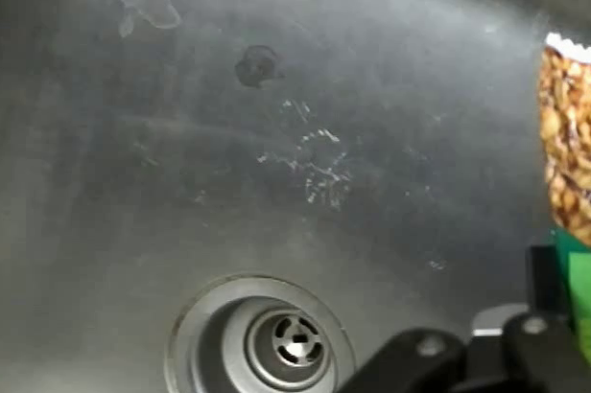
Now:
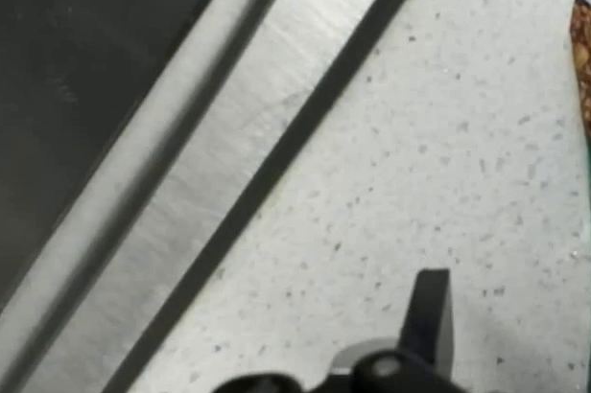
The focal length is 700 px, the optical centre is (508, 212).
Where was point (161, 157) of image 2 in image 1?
out of view
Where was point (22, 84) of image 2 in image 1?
[395, 266]
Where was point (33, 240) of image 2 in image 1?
out of view
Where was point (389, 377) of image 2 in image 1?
on the gripper
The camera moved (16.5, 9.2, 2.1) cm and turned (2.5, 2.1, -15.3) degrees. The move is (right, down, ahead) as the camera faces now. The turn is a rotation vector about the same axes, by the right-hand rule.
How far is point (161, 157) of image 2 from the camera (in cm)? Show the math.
Match in image 1: out of view, so can't triangulate
Depth by eye: about 21.6 cm
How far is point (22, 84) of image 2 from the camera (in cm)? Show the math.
Match in image 1: (395, 266)
Lens distortion: small
With the camera's turn undone = (395, 266) rotated by (-2.5, -2.1, 15.3) degrees = (354, 261)
Shift in x = 354 - 22 = 332 px
Pixels from centre = 354 - 508 = -154 px
Depth = (focal length * move right - pixels from centre * move ahead) / shift = (700 * 16.5 - (-154) * 2.1) / 332 = (11550 - (-323.4)) / 332 = 11873.4 / 332 = 35.8 cm
